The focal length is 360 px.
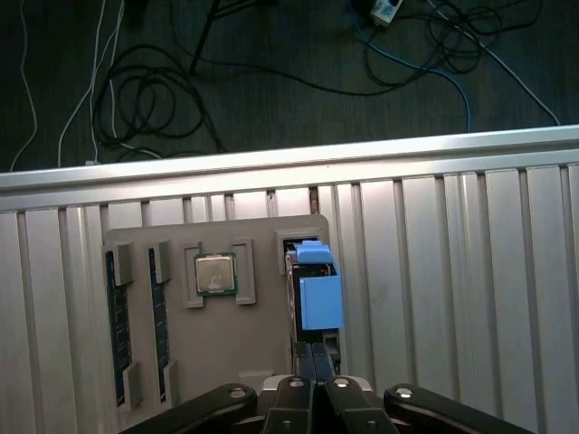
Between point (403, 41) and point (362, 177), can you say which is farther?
point (403, 41)

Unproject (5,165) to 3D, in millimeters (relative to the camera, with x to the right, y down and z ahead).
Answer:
(-955, -189, 1190)

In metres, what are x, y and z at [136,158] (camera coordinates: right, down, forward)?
(-0.504, -0.208, 1.170)

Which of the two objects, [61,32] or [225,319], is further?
[61,32]

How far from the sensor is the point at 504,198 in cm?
33.7

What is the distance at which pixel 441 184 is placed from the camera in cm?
33.9

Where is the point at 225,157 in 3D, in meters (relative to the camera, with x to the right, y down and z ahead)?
(-0.060, -0.060, 0.336)

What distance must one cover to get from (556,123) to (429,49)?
1.573 ft

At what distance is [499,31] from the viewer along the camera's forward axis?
3.777ft

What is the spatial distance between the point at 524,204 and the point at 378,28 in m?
1.025

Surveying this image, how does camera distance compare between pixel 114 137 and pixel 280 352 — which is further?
pixel 114 137

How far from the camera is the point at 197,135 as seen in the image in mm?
1162

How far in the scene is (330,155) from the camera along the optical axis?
0.336m

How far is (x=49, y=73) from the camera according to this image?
1188 millimetres

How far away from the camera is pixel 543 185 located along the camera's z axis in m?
0.337

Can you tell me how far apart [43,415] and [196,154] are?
36.23 inches

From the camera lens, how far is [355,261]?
33.7cm

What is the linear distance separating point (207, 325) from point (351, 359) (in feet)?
0.456

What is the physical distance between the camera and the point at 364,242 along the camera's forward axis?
0.339 meters

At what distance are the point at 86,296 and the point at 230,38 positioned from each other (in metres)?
1.060

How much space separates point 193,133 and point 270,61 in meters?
0.346
